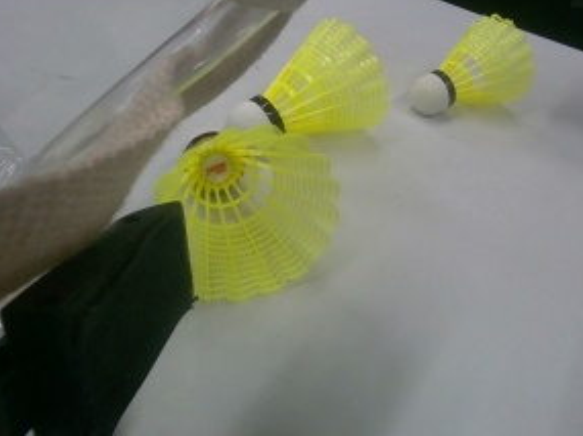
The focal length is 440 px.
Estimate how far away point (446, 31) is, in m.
0.455
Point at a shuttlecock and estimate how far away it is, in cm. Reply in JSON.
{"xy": [483, 76], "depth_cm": 29.5}
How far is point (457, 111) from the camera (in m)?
0.311
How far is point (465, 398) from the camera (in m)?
0.146
